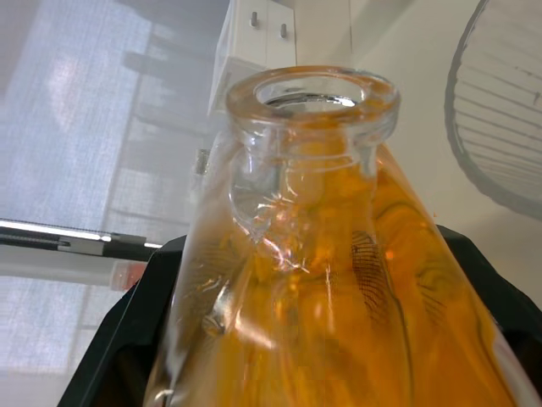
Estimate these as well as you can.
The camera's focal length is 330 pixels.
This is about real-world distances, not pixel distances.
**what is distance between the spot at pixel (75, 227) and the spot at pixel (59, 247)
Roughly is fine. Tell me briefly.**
approx 2 inches

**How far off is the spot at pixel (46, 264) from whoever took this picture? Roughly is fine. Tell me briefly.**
Depth: 25 inches.

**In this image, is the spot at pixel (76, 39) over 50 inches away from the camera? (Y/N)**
N

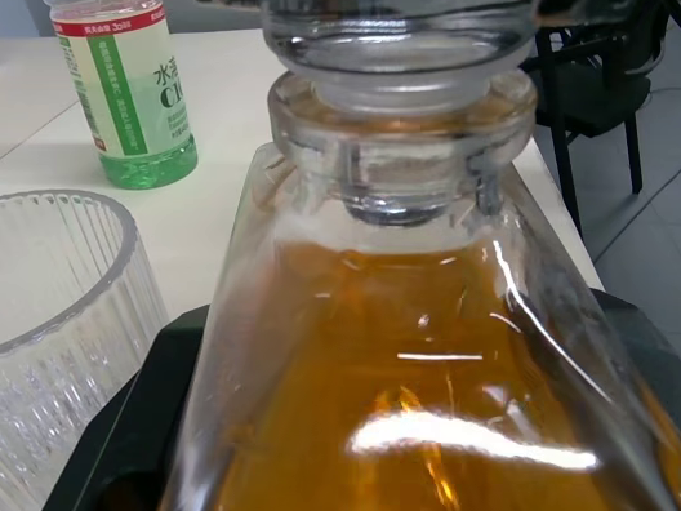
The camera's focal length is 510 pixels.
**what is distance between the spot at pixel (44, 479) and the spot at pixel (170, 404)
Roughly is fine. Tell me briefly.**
approx 3 inches

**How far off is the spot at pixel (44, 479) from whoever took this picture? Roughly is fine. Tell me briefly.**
Depth: 5 inches.

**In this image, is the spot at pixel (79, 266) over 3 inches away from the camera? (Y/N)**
Y

